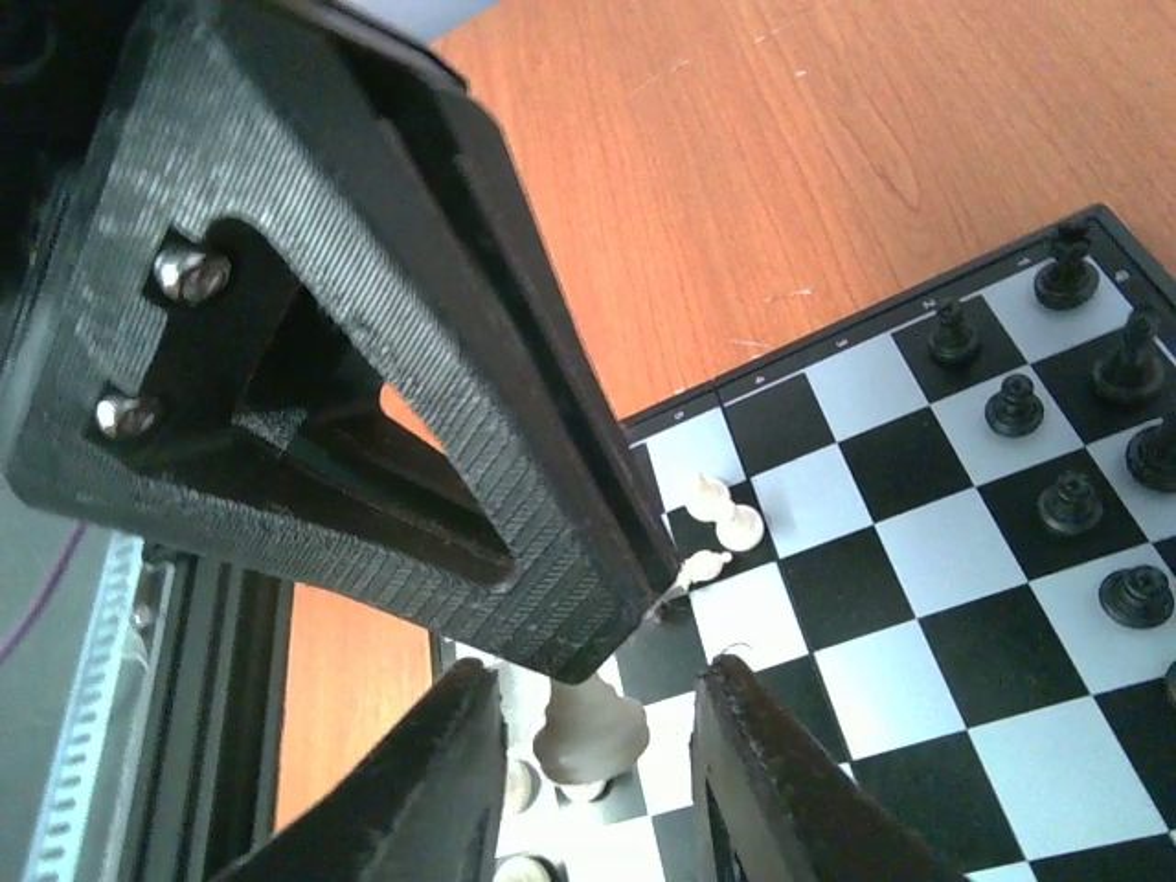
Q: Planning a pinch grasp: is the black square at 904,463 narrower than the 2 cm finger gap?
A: No.
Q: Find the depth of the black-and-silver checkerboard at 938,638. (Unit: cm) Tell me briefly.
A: The black-and-silver checkerboard at 938,638 is at a depth of 21 cm.
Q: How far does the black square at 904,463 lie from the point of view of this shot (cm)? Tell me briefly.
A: The range from the camera to the black square at 904,463 is 23 cm.
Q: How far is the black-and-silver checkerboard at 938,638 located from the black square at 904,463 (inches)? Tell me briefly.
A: Straight-line distance, the black-and-silver checkerboard at 938,638 to the black square at 904,463: 2 in.
